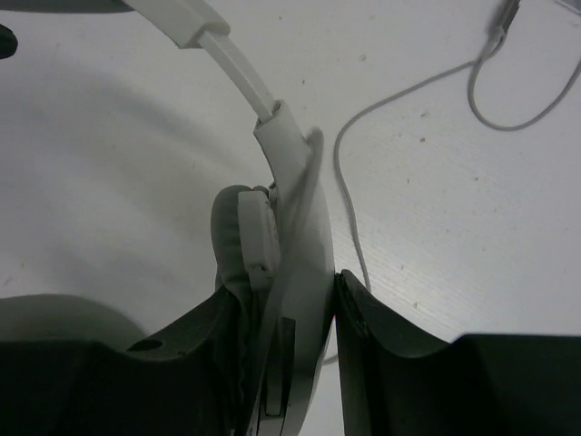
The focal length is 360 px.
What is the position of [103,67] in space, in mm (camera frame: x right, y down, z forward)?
(-201, -161, 372)

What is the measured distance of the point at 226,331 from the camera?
89mm

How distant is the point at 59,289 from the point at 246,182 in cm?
22.0

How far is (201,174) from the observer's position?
1.212 feet

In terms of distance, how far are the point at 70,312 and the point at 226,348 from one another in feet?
1.144

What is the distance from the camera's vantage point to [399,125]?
0.377 m

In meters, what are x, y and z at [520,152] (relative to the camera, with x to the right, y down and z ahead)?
(0.242, -0.073, 0.379)

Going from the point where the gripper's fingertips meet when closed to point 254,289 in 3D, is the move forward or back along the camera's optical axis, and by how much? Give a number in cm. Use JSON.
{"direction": "back", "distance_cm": 2.9}

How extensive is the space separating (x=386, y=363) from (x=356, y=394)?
0.113 ft

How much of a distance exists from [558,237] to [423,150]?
17.2cm

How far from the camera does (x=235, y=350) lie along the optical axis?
102 mm

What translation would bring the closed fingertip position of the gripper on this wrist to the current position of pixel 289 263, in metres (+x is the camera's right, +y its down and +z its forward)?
(0.000, -0.009, -0.032)

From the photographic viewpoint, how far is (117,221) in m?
0.365

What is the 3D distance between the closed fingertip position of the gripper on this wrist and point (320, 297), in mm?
27

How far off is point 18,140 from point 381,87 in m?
0.384

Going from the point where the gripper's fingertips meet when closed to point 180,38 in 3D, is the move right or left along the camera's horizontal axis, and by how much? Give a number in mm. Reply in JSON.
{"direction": "left", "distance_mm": 29}

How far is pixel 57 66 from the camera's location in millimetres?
371

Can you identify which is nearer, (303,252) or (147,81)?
(303,252)

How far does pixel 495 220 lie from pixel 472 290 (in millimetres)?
78

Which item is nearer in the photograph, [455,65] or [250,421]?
[250,421]

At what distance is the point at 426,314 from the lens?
1.210 ft

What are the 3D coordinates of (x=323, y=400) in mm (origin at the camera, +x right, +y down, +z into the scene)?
(29, 183, 362)

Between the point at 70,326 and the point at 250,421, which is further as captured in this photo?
the point at 70,326

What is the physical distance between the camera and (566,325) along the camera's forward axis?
1.219 ft

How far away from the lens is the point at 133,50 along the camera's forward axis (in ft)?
1.224
